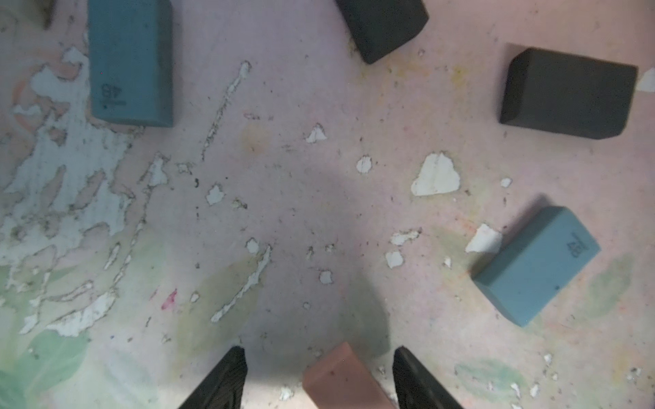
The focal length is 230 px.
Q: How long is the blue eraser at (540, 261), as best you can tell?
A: 0.046 m
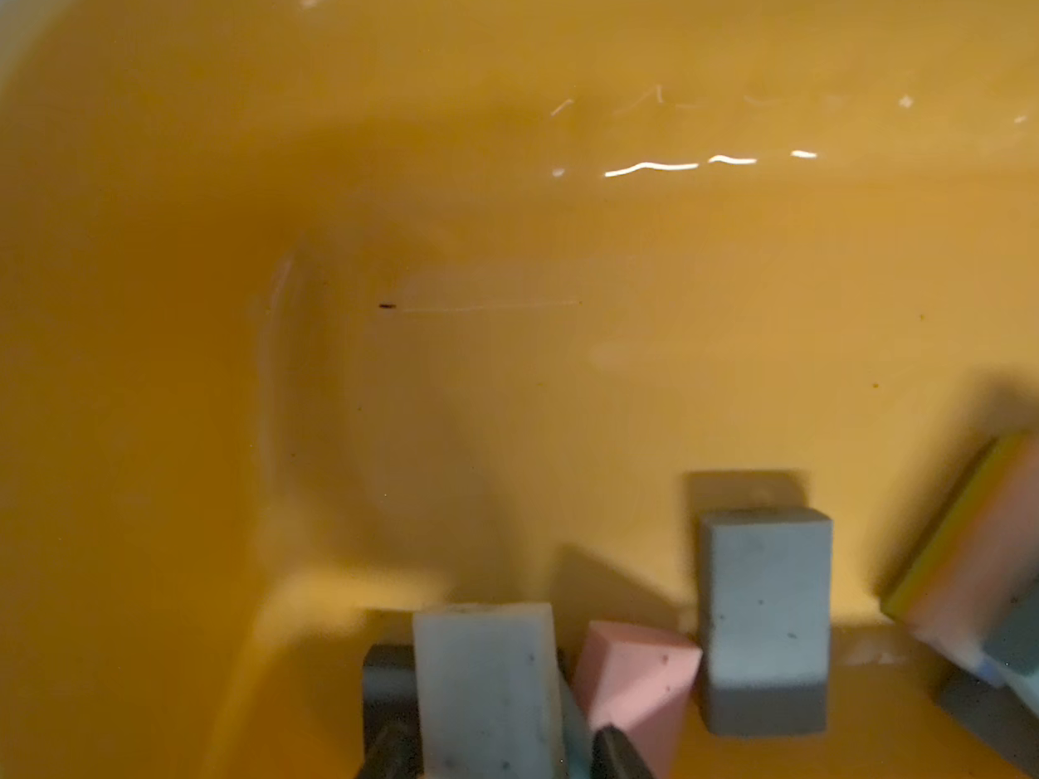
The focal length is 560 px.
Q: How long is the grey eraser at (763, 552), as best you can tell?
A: 0.044 m
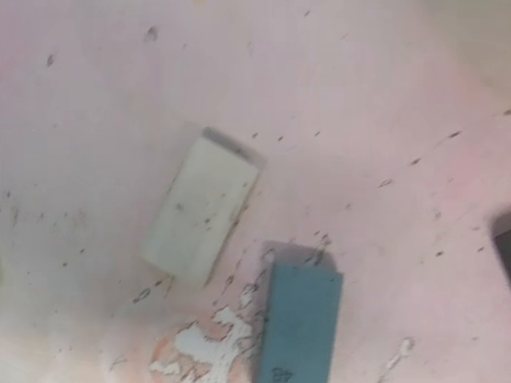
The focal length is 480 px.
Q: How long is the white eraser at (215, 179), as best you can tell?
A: 0.044 m
